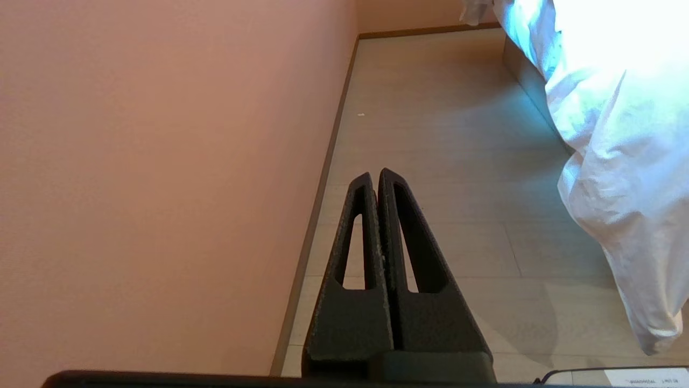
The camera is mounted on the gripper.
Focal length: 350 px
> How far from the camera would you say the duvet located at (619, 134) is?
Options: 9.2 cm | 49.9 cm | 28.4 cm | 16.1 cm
49.9 cm
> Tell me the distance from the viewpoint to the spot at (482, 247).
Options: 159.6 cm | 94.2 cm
94.2 cm
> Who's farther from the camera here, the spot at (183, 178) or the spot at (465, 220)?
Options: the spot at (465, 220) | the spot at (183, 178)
the spot at (465, 220)
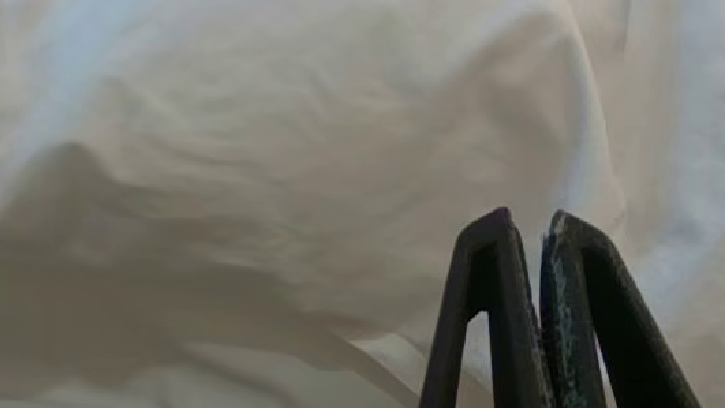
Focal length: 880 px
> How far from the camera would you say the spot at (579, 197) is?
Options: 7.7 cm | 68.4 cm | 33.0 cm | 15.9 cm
33.0 cm
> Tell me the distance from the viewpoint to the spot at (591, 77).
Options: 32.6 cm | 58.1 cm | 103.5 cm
32.6 cm
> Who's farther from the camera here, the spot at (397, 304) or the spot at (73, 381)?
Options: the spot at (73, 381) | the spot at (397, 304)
the spot at (73, 381)
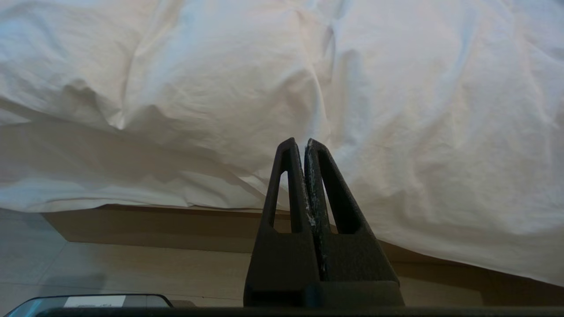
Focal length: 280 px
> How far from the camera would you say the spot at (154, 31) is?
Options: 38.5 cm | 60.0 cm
38.5 cm
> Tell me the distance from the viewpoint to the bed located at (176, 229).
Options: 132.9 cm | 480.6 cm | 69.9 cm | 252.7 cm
69.9 cm
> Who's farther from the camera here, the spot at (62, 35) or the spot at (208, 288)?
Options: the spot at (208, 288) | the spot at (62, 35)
the spot at (208, 288)
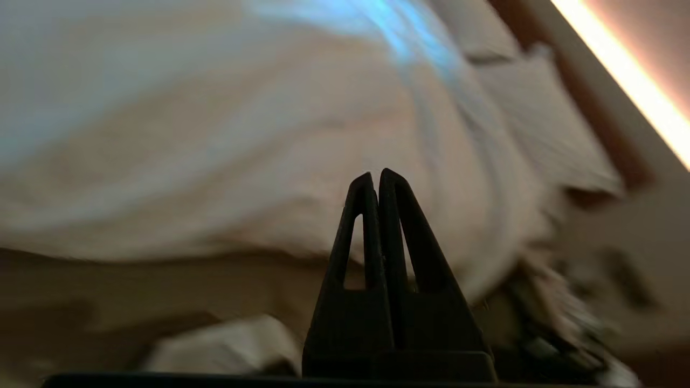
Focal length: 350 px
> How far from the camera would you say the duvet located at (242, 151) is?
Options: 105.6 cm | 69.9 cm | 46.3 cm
46.3 cm
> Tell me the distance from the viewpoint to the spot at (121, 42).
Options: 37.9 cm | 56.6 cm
37.9 cm
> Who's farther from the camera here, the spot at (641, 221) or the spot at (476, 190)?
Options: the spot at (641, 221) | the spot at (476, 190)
the spot at (641, 221)
